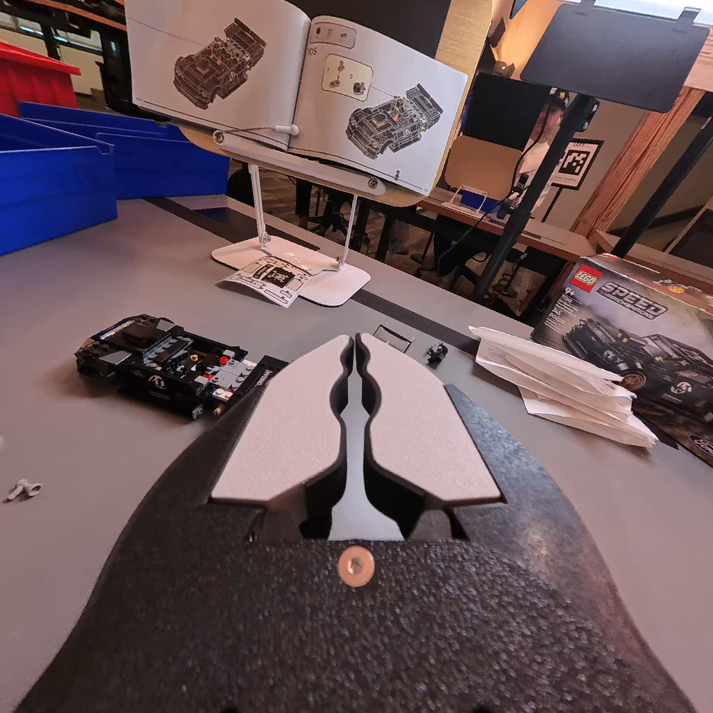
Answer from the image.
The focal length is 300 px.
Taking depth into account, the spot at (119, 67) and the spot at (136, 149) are 3.44 m apart.
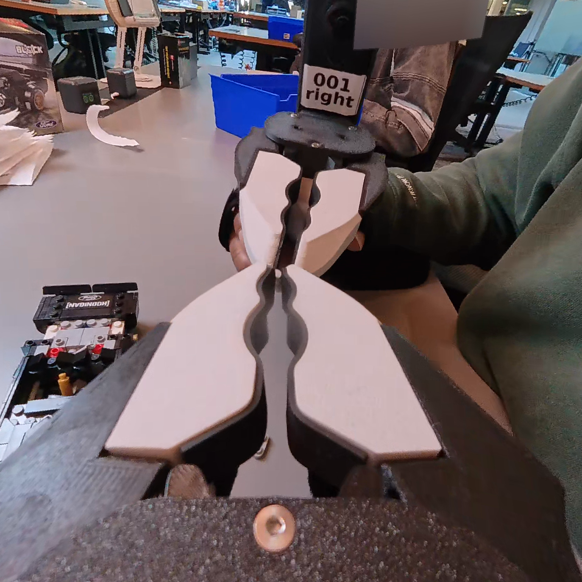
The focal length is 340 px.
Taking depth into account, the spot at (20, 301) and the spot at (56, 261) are 0.06 m apart.
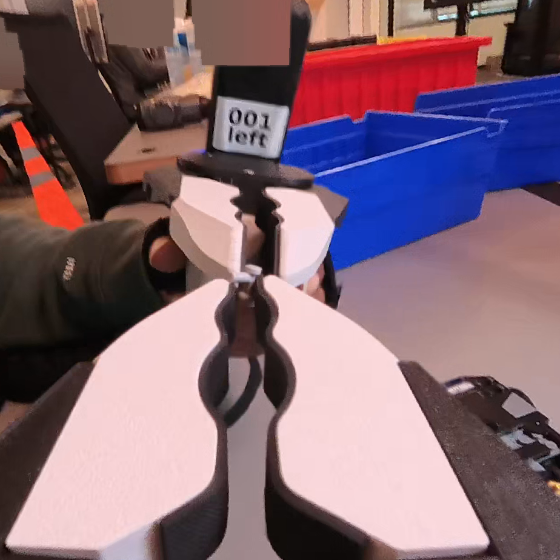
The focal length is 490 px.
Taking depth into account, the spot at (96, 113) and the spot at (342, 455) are 1.29 m apart.
